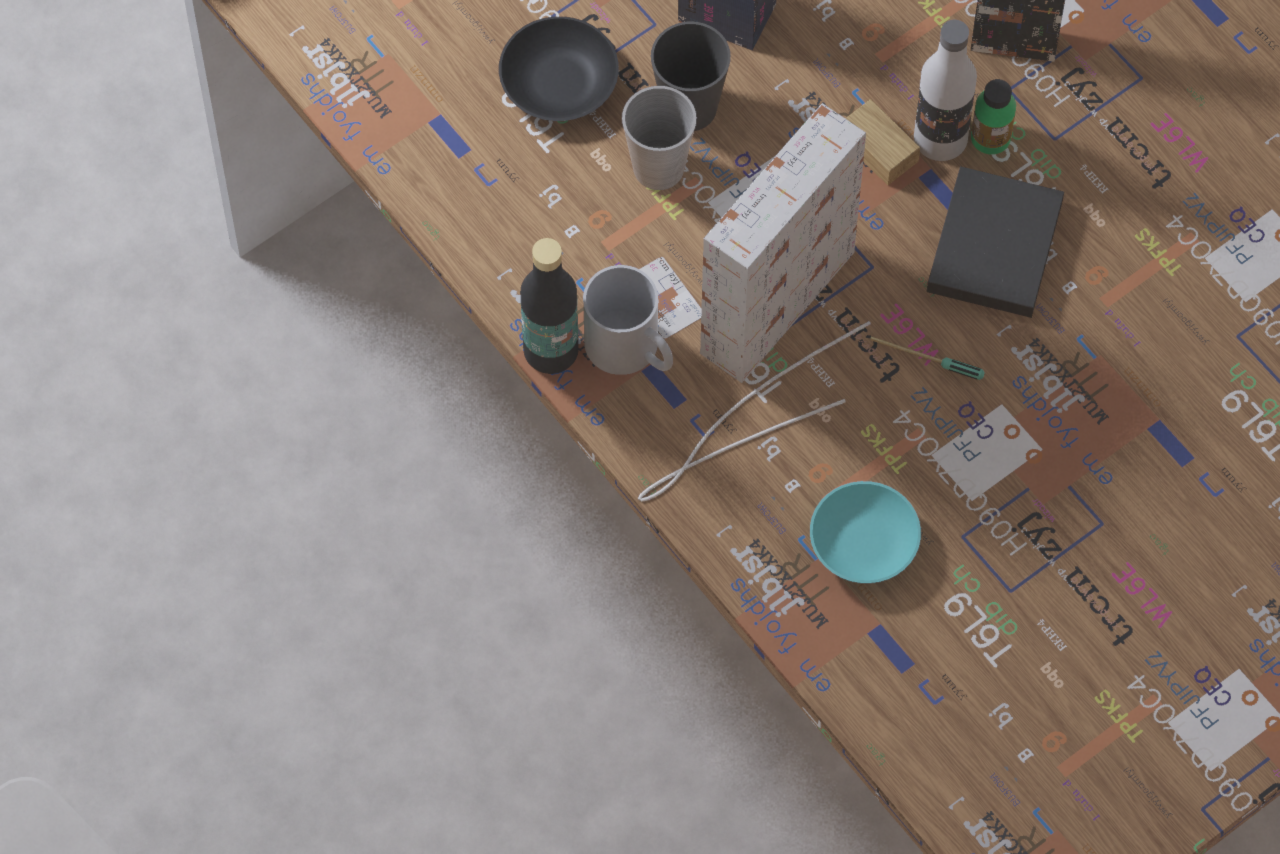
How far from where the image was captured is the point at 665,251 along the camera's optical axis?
465.1cm

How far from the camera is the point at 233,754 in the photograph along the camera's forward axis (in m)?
5.10

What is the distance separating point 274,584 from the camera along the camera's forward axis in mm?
5197

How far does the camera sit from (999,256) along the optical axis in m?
4.62

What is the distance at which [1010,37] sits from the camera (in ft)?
15.48

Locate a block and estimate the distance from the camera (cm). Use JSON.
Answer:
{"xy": [884, 143], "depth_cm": 466.9}

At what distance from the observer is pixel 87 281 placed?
17.626 ft

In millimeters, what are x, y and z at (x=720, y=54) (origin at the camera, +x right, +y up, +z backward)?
(88, 408, -4654)

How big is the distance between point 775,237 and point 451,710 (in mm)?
1012

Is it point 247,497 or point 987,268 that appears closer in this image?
point 987,268

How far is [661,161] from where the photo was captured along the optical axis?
15.106 ft

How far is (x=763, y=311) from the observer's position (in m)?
4.48

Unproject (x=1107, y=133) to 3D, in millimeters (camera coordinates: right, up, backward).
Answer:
(519, 326, -4713)

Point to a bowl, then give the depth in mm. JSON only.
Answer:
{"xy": [865, 532], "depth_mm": 4505}

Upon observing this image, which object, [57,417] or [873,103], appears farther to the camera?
[57,417]

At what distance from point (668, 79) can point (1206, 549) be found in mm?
795

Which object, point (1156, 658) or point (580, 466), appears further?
point (580, 466)

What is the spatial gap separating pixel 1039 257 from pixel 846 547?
39.8 cm

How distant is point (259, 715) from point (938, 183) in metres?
1.09
